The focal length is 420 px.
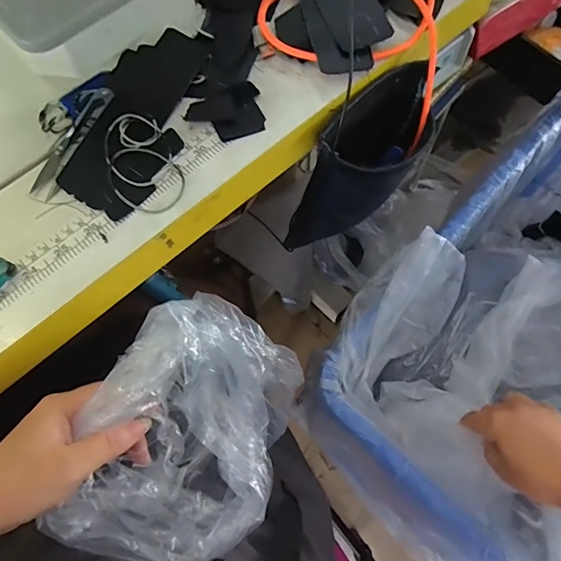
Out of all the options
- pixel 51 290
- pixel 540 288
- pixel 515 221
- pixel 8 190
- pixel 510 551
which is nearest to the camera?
pixel 51 290

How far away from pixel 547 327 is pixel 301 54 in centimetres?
41.3

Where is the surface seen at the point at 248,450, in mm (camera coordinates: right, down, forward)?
(-24, 131, 322)

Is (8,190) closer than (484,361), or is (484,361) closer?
(8,190)

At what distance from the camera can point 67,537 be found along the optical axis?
0.29m

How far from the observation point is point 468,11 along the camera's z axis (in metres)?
0.40

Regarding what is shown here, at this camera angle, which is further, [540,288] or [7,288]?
[540,288]

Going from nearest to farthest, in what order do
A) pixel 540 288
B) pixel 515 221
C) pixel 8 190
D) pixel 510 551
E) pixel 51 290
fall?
1. pixel 51 290
2. pixel 8 190
3. pixel 510 551
4. pixel 540 288
5. pixel 515 221

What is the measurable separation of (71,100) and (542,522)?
0.55 meters

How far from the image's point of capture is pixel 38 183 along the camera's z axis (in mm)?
321

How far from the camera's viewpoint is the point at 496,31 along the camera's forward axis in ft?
1.53

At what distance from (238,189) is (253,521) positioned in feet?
0.82

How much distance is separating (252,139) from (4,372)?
24.6 centimetres

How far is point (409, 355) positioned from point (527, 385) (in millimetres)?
146

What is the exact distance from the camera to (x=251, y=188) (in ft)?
1.14

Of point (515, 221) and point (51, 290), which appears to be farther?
point (515, 221)

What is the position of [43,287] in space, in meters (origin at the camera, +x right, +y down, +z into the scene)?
(-0.165, 0.005, 0.293)

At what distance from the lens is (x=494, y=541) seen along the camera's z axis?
369 millimetres

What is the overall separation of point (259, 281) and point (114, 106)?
710 mm

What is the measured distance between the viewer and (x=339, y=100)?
0.35 meters

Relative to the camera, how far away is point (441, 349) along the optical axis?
1.657 feet

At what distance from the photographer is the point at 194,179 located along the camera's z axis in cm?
32.3

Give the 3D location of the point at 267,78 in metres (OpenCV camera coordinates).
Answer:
(-0.011, -0.171, 0.357)
